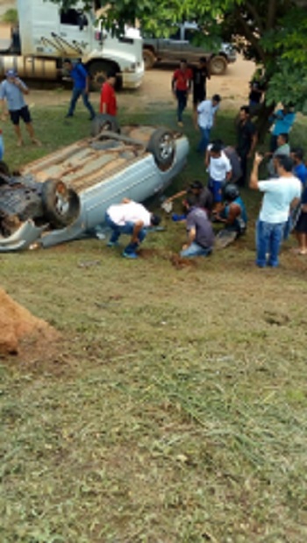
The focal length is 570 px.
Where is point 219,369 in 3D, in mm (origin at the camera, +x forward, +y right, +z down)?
(4320, 502, 745)

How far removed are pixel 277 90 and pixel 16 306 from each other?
17.7ft

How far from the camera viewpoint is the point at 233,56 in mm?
18578

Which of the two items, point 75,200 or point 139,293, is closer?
point 139,293

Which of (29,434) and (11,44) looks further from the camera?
(11,44)

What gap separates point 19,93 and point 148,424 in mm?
9012

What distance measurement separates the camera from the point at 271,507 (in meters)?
3.21

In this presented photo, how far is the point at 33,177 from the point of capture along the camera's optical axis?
803 cm

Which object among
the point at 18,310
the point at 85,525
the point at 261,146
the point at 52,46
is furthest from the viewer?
the point at 52,46

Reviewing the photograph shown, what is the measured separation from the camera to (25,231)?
7293mm

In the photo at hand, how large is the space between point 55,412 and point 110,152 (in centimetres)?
576

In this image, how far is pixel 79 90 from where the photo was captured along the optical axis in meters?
13.0

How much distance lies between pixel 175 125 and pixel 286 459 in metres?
11.0

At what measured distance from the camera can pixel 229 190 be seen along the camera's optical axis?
818 cm

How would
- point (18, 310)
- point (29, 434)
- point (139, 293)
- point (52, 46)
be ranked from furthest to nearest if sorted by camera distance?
point (52, 46) → point (139, 293) → point (18, 310) → point (29, 434)

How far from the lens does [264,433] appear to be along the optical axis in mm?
3715

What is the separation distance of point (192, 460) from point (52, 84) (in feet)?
47.8

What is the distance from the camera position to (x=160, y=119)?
45.5 feet

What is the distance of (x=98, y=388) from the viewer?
3.99m

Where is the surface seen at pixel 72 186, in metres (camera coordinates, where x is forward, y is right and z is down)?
(7.88, -1.12, -1.18)

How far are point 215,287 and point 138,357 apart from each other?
8.05 ft

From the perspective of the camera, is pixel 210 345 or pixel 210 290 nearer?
pixel 210 345

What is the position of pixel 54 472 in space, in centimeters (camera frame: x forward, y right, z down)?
(330, -57, 116)
